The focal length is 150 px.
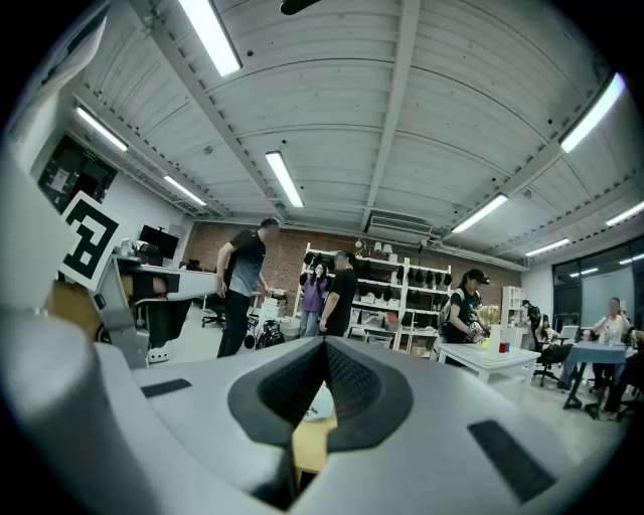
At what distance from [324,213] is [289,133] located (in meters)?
2.093

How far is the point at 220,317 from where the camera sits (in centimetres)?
258.9

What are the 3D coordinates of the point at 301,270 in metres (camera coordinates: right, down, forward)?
(-0.573, 0.197, 3.692)

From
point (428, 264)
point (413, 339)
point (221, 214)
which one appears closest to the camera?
point (413, 339)

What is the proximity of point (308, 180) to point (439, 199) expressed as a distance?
2338mm

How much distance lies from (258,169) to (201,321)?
121.58 inches

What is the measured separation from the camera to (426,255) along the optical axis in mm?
3333

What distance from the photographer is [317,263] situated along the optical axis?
2933 millimetres

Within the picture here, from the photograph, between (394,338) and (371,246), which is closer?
(394,338)

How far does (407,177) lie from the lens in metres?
1.959

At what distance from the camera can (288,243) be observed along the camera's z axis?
3.874 m

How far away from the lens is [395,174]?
197.0cm

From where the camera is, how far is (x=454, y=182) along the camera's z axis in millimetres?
1717

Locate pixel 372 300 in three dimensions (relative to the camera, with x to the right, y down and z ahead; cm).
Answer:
(88.9, 70.7, 270.1)

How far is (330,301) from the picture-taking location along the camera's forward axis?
1467 millimetres

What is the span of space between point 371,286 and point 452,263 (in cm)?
241.9

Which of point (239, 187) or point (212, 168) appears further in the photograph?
point (239, 187)

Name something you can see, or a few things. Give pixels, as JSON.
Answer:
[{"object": "pouch", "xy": [318, 401]}, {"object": "table", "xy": [310, 448]}]
